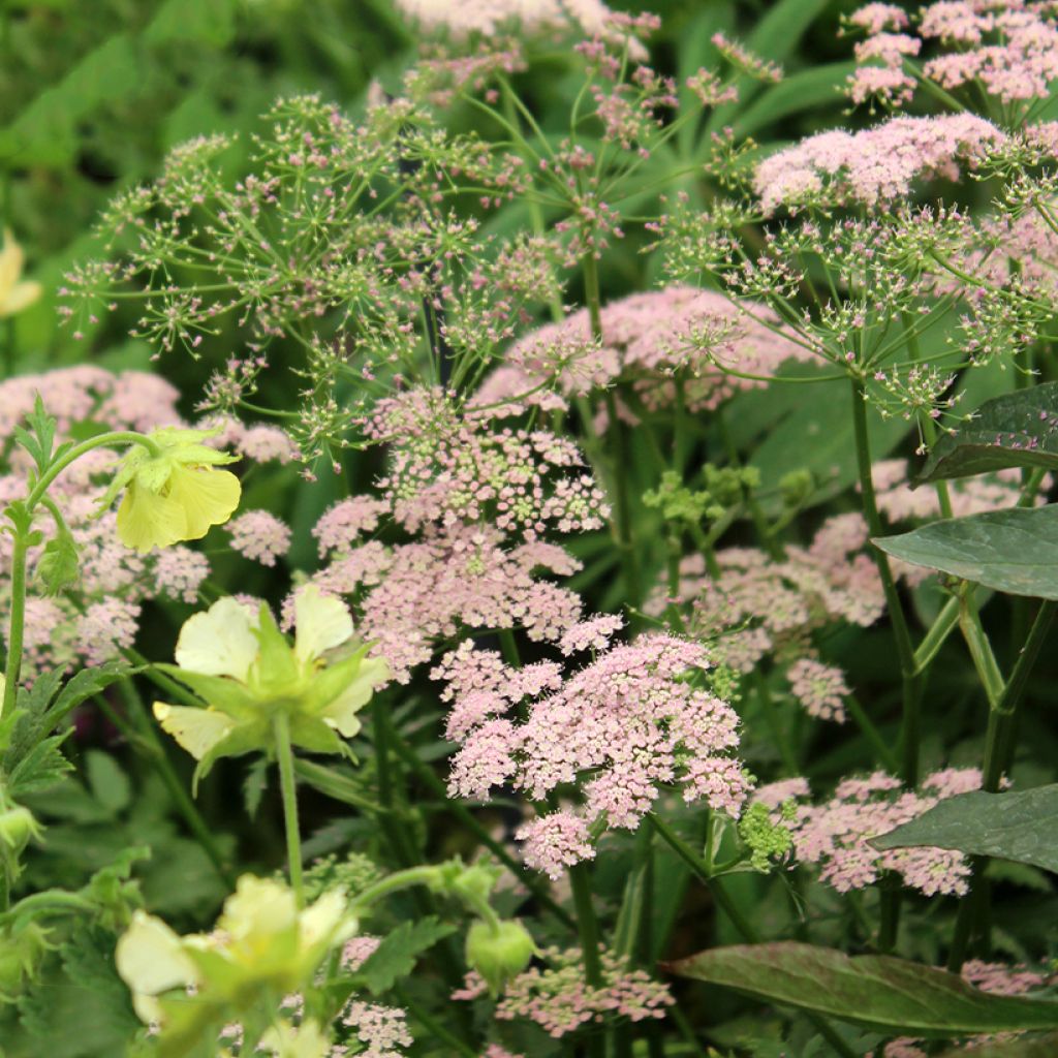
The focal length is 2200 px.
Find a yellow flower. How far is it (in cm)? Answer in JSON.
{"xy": [269, 678], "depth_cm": 36.5}
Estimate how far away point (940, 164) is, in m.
0.49
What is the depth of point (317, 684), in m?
0.37
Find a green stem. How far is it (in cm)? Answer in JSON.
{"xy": [892, 597], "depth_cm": 47.3}
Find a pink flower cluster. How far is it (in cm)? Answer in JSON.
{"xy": [645, 352], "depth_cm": 51.9}
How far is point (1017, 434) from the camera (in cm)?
45.9
